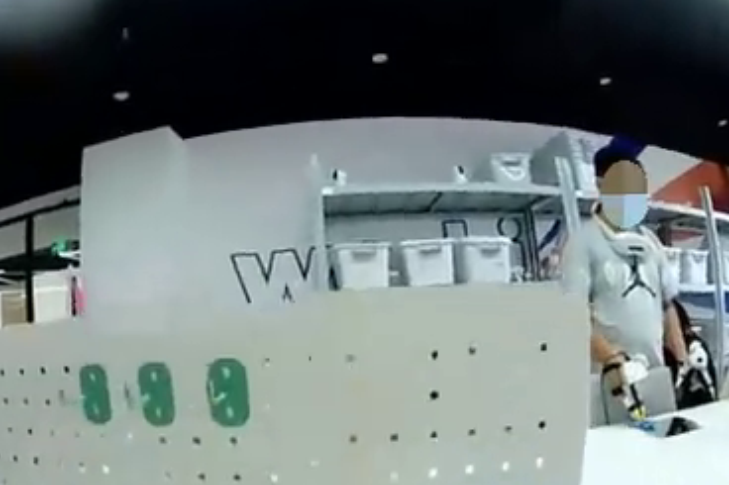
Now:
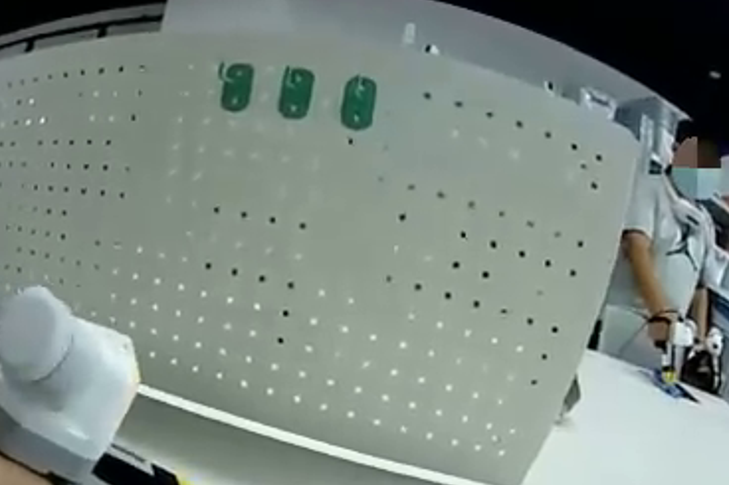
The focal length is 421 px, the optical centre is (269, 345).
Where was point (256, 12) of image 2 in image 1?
[165, 181]
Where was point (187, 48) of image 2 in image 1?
[35, 347]
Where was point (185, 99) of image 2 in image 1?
[49, 411]
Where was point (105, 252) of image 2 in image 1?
out of view
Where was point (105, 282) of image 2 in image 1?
out of view
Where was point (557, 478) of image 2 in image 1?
out of view
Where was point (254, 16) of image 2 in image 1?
[164, 185]
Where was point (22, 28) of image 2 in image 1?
out of view
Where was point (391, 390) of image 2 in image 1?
out of view
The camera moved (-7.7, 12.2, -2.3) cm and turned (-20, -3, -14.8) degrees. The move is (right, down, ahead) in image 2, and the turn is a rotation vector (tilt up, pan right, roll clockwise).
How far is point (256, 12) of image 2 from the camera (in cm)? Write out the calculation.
Same point in image 1: (165, 181)
Lens distortion: too large to triangulate
Depth ≈ 221.6 cm
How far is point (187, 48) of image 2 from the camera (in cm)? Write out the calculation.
Same point in image 1: (35, 347)
Lens distortion: too large to triangulate
Depth ≈ 30.3 cm
